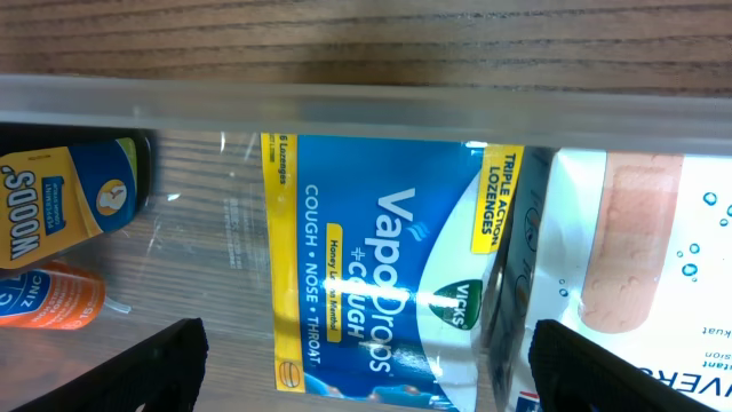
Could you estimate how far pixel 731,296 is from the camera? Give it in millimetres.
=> About 104 mm
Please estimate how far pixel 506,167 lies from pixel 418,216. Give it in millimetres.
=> About 30 mm
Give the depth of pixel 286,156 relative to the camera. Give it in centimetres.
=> About 11.7 cm
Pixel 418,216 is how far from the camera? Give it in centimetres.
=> About 11.7 cm
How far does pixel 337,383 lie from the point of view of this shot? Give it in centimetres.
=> About 14.6 cm
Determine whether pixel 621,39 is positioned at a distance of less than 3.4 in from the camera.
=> No
